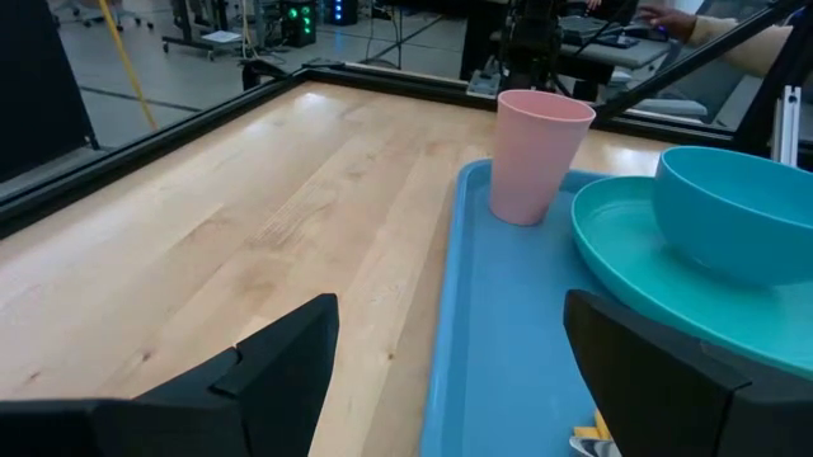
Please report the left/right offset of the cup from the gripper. right by 0.100 m
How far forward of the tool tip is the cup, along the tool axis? around 0.262 m
